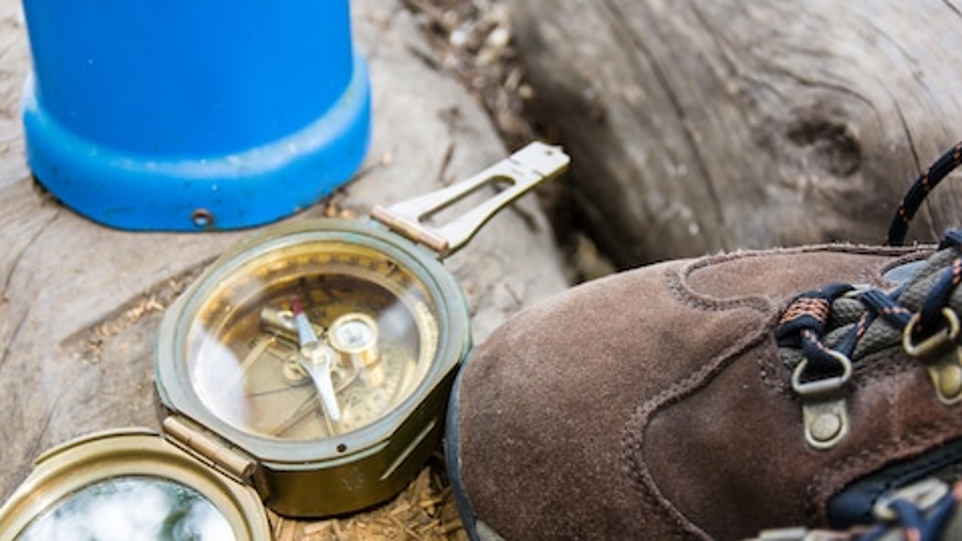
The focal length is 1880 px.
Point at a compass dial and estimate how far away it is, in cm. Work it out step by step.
Pixel: (311, 340)
Edges: (186, 370), (434, 311)
Apparent size = sqrt((434 - 186)**2 + (370 - 311)**2) = 255 px
Actual size ~ 6.6 cm
Distance = focal length * actual size / apparent size = 1880 * 6.6 / 255 = 48.7 cm
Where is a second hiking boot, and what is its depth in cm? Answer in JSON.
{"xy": [755, 388], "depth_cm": 41.0}
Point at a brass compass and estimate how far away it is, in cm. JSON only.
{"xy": [222, 453], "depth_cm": 44.2}
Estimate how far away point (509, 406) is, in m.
0.432
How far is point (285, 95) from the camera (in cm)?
52.1
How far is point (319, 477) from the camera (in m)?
0.454
